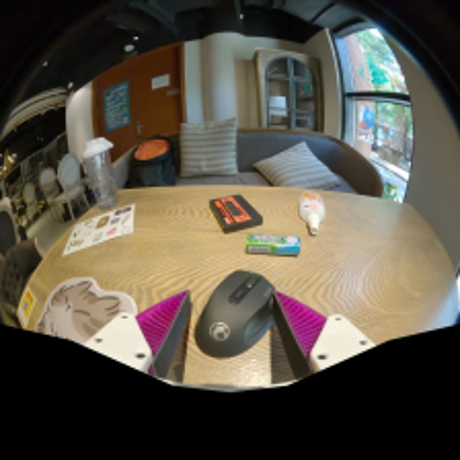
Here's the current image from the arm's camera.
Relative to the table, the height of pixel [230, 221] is 15 mm.
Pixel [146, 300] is 0 mm above the table.
